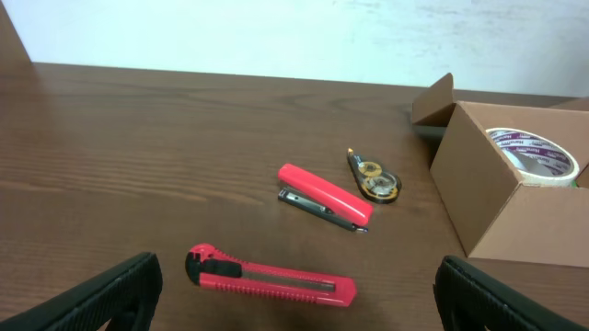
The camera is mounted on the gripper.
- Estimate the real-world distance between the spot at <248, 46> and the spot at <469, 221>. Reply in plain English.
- 46.9 cm
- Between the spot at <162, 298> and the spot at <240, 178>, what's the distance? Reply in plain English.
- approx 15.4 cm
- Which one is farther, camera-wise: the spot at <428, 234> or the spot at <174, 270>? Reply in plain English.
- The spot at <428, 234> is the farther one.
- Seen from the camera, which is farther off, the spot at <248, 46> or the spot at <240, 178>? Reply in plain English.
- The spot at <248, 46> is deeper.
